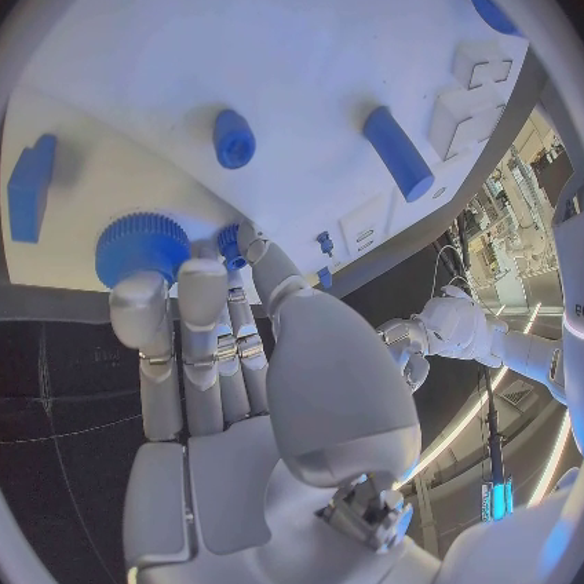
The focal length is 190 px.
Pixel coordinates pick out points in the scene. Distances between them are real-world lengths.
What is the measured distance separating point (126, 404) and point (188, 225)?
67.6 cm

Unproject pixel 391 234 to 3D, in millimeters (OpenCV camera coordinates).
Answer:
(162, -75, 272)

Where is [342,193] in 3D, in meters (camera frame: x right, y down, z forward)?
(0.039, -0.061, 0.135)

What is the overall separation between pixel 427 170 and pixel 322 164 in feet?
0.20

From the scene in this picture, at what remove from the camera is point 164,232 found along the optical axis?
0.08m

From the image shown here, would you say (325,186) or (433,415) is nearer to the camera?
(325,186)

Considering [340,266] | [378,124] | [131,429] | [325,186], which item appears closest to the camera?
[378,124]

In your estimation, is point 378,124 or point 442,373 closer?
point 378,124

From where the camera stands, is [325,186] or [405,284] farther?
[405,284]

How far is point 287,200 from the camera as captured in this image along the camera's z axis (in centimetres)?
11.9

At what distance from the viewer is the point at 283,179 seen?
103 mm

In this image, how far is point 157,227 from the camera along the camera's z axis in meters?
0.08

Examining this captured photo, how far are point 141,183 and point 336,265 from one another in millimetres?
268

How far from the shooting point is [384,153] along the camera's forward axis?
8.5 cm

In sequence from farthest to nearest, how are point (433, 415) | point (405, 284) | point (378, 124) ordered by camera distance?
point (433, 415) → point (405, 284) → point (378, 124)

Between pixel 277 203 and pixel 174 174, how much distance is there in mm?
67

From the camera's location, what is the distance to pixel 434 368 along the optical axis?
38.71 inches

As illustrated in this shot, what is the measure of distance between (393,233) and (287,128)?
256 millimetres

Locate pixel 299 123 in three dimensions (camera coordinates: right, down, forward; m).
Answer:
(0.004, -0.063, 0.074)

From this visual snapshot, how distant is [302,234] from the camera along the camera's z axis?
168mm

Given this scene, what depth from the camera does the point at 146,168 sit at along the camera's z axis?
0.191 ft

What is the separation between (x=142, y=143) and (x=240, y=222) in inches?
2.86

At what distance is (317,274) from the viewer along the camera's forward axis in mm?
290
